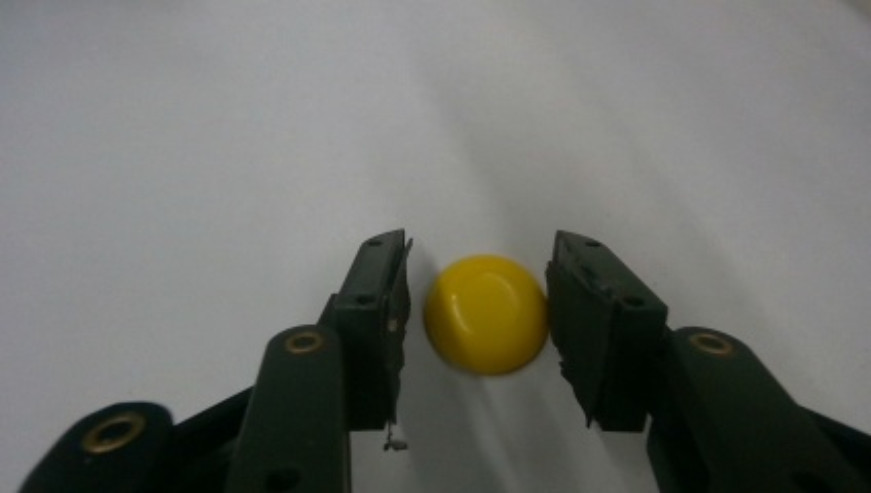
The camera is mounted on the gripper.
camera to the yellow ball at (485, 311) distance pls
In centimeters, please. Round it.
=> 9 cm
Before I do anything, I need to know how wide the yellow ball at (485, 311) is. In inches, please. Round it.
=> 1 in
